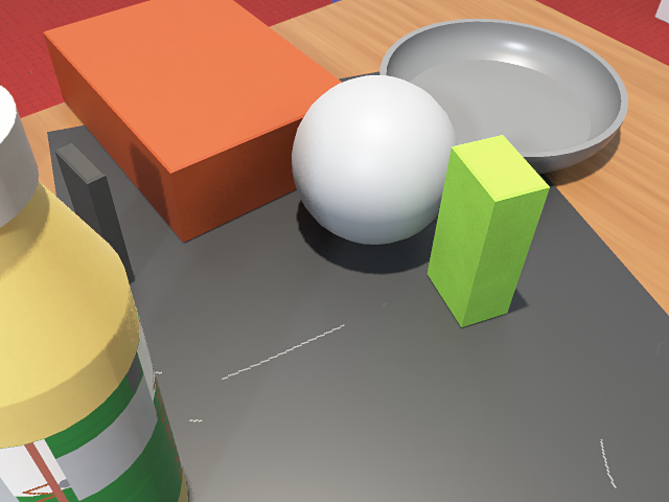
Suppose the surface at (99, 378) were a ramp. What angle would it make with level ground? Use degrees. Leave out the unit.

90

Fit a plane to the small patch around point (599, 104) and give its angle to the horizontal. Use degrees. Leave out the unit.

53

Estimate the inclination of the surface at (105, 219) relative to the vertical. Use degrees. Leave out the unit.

0

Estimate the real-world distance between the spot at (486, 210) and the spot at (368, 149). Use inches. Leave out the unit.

2

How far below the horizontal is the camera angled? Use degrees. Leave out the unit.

47

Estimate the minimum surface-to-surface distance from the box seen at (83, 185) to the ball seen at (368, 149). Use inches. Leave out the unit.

3

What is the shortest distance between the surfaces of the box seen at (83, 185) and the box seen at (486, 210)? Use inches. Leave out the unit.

5

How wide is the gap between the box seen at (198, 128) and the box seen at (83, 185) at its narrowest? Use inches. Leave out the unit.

1

